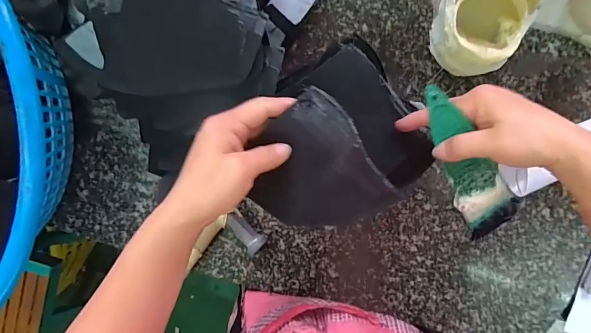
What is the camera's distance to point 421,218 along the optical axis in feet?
1.419

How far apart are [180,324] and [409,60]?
4.431ft

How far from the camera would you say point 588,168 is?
244mm

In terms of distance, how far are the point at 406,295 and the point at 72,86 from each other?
48.3 centimetres

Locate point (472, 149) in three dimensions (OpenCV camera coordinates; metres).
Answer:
(0.134, -0.013, 0.271)

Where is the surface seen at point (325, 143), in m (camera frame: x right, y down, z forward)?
(0.025, -0.019, 0.301)

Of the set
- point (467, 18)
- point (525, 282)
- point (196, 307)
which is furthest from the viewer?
point (196, 307)

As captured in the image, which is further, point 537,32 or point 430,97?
point 537,32

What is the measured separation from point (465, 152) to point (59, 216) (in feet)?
1.665

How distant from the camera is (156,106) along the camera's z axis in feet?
1.337

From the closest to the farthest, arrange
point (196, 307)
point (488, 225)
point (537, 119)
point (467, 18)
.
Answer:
point (537, 119)
point (488, 225)
point (467, 18)
point (196, 307)

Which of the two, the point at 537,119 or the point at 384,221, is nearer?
the point at 537,119

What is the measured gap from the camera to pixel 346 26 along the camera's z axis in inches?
16.20

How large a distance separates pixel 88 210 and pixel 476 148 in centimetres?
48.0

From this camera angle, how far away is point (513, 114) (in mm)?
263

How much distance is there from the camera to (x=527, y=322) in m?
0.430

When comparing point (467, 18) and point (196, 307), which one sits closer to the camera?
point (467, 18)

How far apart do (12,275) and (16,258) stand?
0.063 feet

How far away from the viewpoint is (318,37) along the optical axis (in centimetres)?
41.9

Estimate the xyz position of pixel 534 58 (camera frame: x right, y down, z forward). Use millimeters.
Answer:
(258, -117, 383)

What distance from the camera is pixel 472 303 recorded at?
0.438 meters

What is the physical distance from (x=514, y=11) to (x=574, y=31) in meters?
0.099

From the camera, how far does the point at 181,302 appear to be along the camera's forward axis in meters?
1.392
